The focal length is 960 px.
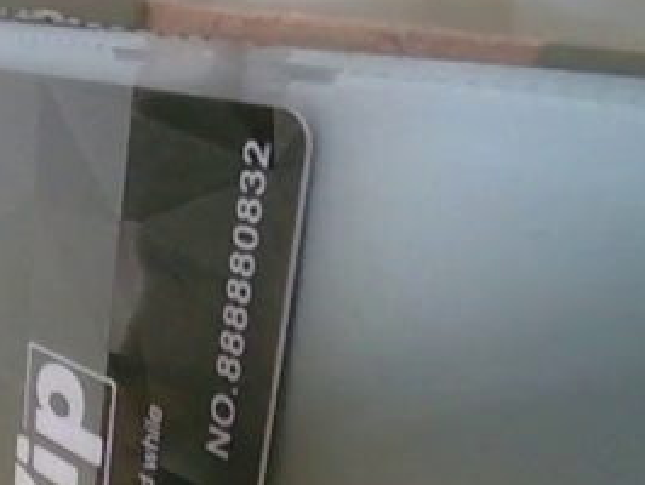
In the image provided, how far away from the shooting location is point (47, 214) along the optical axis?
0.327ft

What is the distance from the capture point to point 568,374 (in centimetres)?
7.0

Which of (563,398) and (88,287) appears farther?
(88,287)

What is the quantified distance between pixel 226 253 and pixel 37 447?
1.38 inches

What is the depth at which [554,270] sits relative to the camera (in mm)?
71

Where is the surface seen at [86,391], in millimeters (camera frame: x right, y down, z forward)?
(-25, 15, 97)

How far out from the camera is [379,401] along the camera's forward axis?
7.9 cm

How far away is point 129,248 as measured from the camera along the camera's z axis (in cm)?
9.3

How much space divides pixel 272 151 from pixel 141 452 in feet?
0.11

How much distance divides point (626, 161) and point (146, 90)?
0.145 ft

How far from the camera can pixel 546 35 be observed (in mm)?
81

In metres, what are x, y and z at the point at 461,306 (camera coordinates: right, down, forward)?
(0.010, 0.005, 0.075)

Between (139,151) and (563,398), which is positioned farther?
(139,151)

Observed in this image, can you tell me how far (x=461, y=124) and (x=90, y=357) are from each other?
45 millimetres

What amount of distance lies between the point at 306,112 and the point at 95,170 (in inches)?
0.98

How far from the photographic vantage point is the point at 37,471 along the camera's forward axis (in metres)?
0.10

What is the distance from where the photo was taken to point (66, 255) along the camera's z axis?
0.10 meters

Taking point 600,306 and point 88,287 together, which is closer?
point 600,306

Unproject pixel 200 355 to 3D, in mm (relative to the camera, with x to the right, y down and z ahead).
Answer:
(-11, 10, 88)

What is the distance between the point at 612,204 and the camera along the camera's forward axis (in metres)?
0.07
